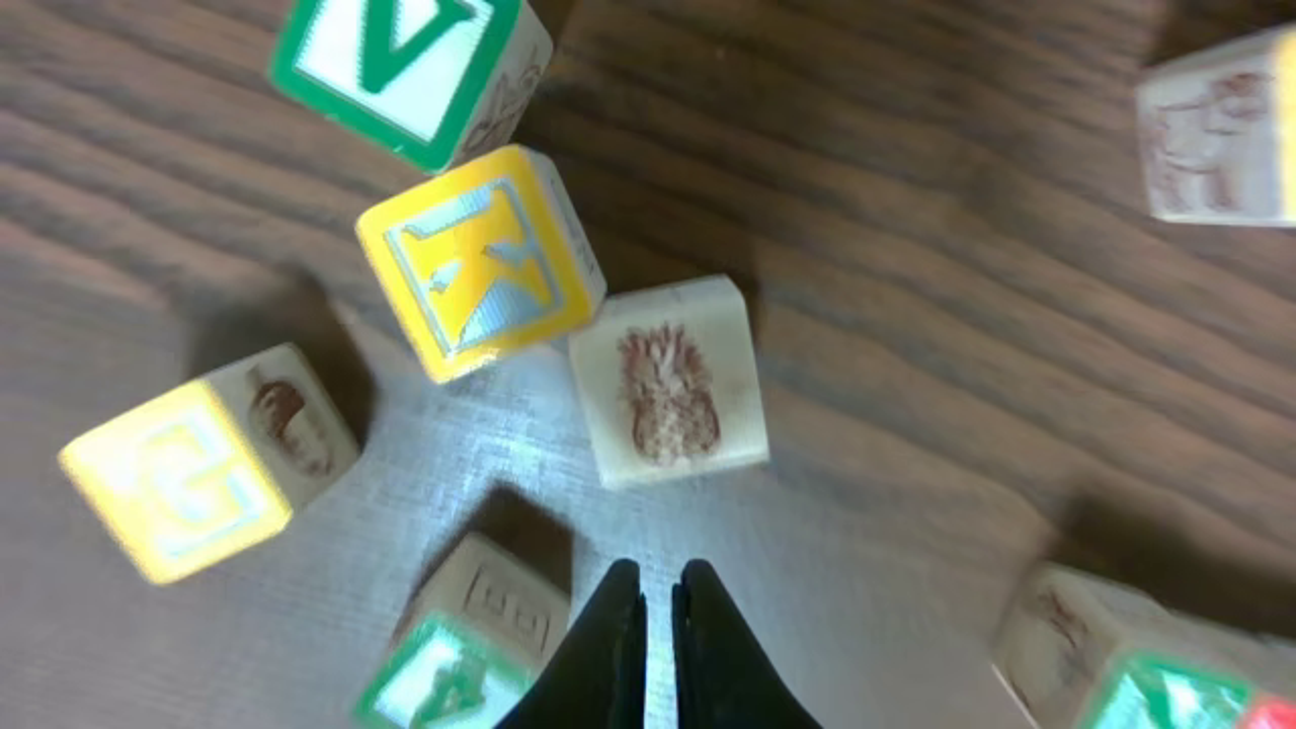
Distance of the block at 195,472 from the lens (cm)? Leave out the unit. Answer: 11.5
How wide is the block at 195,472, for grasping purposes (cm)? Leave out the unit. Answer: 3.0
